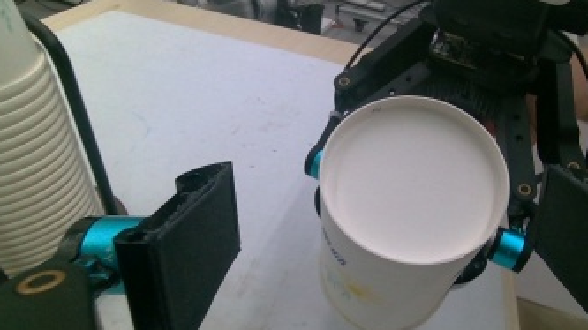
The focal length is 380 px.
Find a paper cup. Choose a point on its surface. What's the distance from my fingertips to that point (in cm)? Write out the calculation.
Where the fingertips would meet: pixel (386, 201), depth ~ 11.2 cm
Paper cup: pixel (415, 189), depth ~ 10.7 cm
Ahead = object depth - fingertip depth = 10.7 - 11.2 = -0.5 cm
Right of the fingertips ~ 0.8 cm
Down from the fingertips ~ -0.4 cm
Straight-line distance = sqrt(ahead**2 + right**2 + down**2) = sqrt((-0.5)**2 + 0.8**2 + (-0.4)**2) = 1.0 cm
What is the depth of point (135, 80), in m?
0.389
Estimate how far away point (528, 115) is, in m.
0.168
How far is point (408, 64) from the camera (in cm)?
18.9
